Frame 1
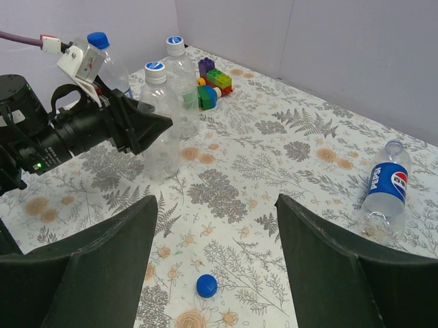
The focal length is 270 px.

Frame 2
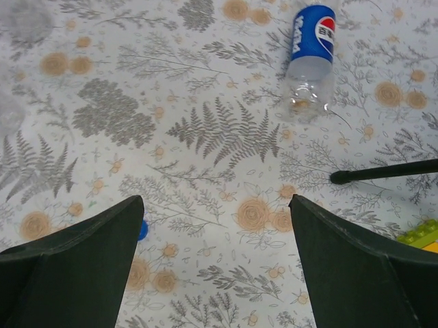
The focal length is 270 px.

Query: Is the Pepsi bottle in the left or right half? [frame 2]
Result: right
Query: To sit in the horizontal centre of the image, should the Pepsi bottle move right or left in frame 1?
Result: left
